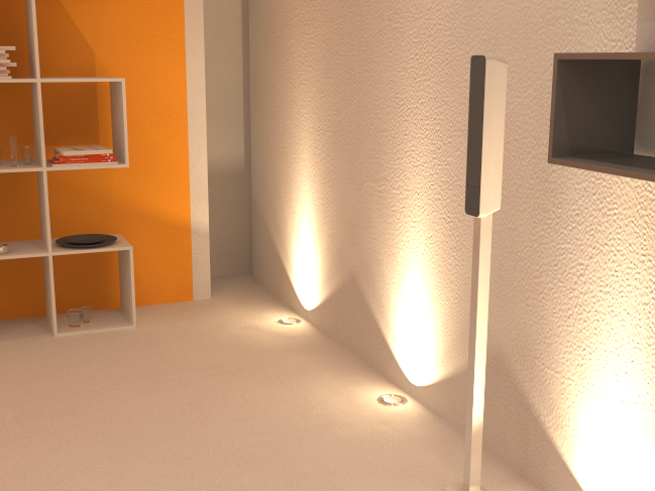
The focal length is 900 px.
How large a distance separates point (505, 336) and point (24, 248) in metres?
2.46

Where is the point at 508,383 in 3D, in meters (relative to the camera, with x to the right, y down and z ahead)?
(0.58, 0.45, 2.90)

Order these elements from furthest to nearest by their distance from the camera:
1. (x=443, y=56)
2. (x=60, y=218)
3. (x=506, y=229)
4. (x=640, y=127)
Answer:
(x=60, y=218)
(x=443, y=56)
(x=506, y=229)
(x=640, y=127)

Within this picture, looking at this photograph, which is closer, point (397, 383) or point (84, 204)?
point (397, 383)

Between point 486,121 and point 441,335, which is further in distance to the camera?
point 441,335

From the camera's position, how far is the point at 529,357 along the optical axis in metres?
2.78

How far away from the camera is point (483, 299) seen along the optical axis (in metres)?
2.62

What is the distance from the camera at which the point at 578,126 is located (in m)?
2.21

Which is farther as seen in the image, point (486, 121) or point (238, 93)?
point (238, 93)

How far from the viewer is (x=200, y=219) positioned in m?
4.85

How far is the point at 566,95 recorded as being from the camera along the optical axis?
85.6 inches

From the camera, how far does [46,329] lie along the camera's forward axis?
4389 millimetres

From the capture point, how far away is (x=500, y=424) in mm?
2957

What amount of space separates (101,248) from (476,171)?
2318 mm

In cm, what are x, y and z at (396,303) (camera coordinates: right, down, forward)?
(28, 24, 360)

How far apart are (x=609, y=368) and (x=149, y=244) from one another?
9.55ft

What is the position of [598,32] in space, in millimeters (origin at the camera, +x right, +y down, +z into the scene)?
(714, -560, 2378)

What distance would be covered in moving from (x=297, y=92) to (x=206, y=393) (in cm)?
165

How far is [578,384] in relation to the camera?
256 cm

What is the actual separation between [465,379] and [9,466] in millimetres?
1567

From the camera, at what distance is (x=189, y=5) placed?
461cm

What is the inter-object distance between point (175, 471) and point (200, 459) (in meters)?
0.11

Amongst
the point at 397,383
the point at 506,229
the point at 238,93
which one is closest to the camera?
the point at 506,229
